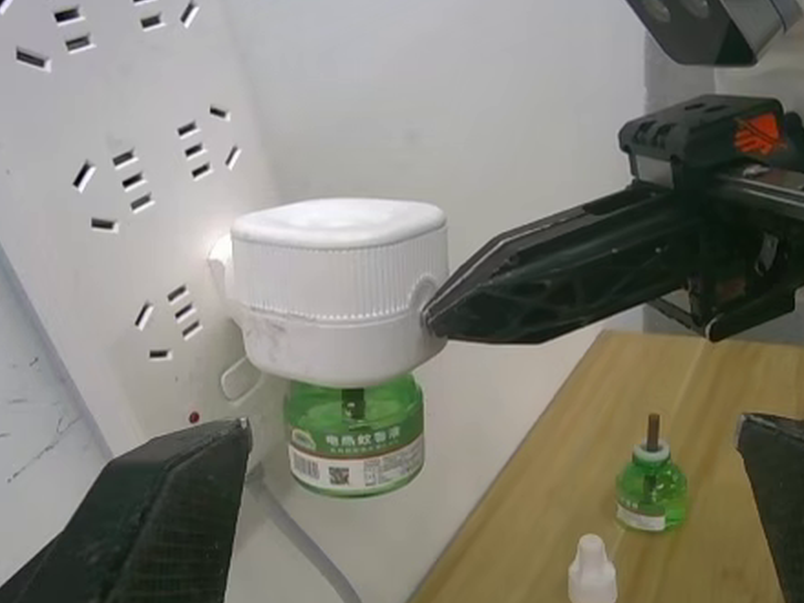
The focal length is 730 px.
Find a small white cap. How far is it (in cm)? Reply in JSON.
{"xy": [589, 571], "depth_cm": 39.9}
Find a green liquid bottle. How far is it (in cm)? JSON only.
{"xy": [351, 435], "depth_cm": 20.7}
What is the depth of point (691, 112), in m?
0.188
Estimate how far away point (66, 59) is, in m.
0.174
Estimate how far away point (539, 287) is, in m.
0.181
